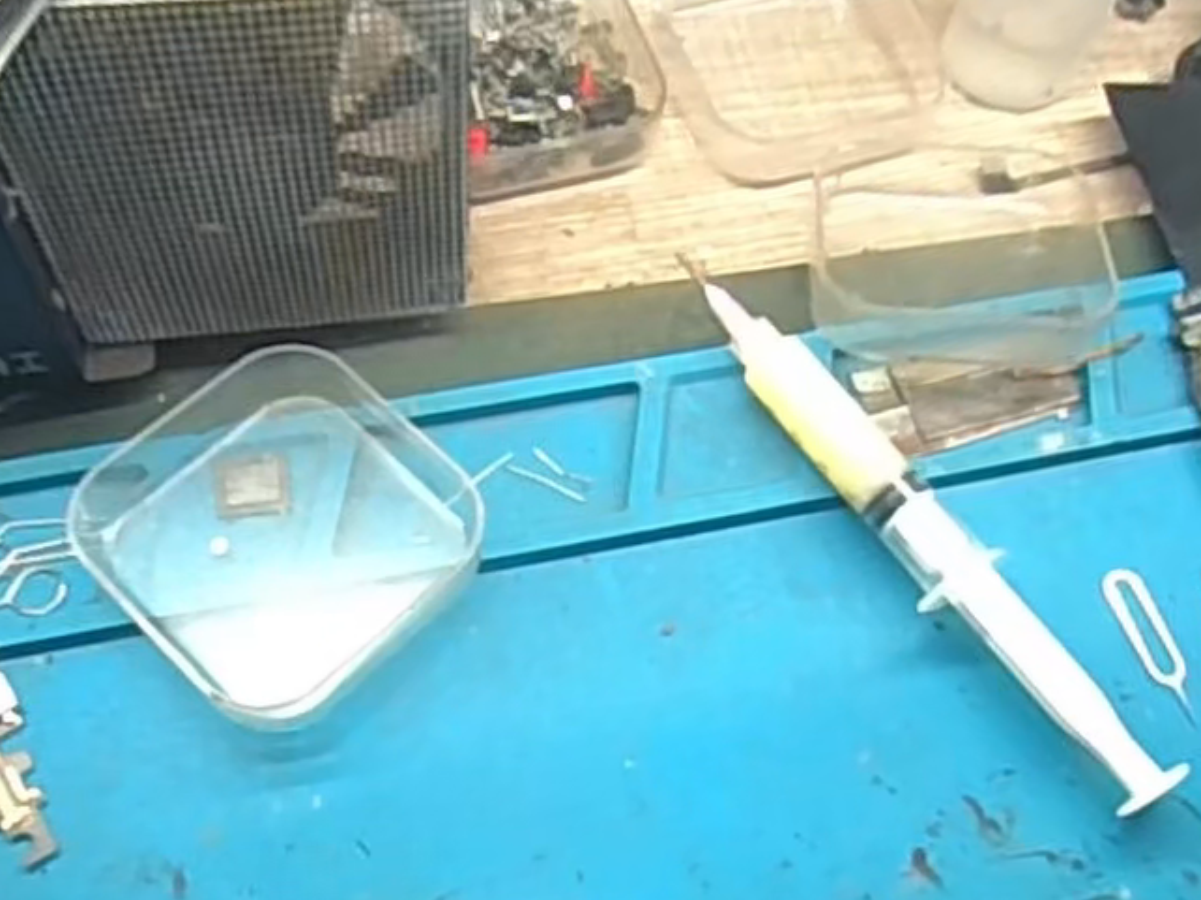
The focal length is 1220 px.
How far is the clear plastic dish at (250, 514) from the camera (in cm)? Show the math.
Edge pixels: (153, 645), (404, 415)
Actual span ≈ 6.7 cm
Span in the image = √((404 − 153)² + (645 − 415)²) = 340 px
Distance from the camera = focal length × actual span ÷ span in the image = 1220 × 6.7 ÷ 340 = 24.0 cm
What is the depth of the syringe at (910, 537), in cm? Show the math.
Edge pixels: (688, 263), (1163, 798)
Actual span ≈ 14.2 cm
Span in the image = √((1163 − 688)² + (798 − 263)²) = 715 px
Distance from the camera = focal length × actual span ÷ span in the image = 1220 × 14.2 ÷ 715 = 24.2 cm
